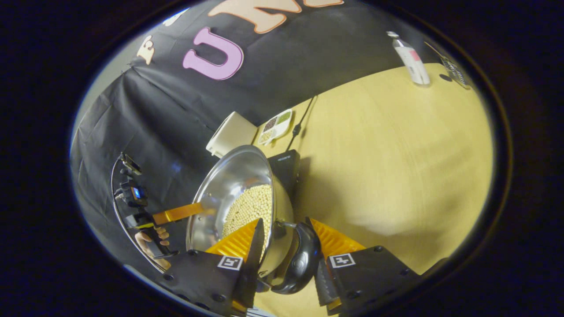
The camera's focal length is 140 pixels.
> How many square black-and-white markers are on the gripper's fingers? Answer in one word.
Two
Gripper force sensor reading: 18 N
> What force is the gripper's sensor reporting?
The gripper's force sensor is reporting 18 N.
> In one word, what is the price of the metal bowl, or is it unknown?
Unknown
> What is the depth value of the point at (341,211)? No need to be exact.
8 inches
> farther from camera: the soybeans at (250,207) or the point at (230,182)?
the point at (230,182)
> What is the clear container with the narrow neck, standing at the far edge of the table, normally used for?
It is a bottle, normally used for holding liquid.
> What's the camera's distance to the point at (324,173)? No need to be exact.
11 inches
